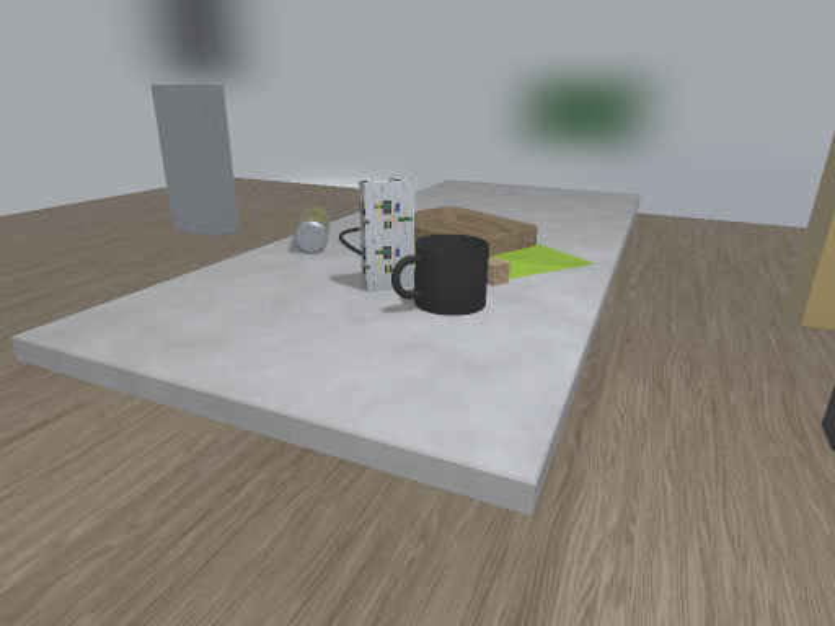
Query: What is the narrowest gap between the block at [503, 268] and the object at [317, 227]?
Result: roughly 0.261 metres
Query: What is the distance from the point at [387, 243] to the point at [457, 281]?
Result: roughly 0.124 metres
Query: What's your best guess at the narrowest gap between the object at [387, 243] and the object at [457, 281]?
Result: roughly 0.031 metres
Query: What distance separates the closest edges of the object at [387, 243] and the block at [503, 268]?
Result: roughly 0.095 metres
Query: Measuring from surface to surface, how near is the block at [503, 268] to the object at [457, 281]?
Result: roughly 0.044 metres
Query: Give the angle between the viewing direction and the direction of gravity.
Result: roughly 68°
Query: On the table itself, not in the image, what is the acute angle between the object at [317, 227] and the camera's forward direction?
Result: roughly 7°
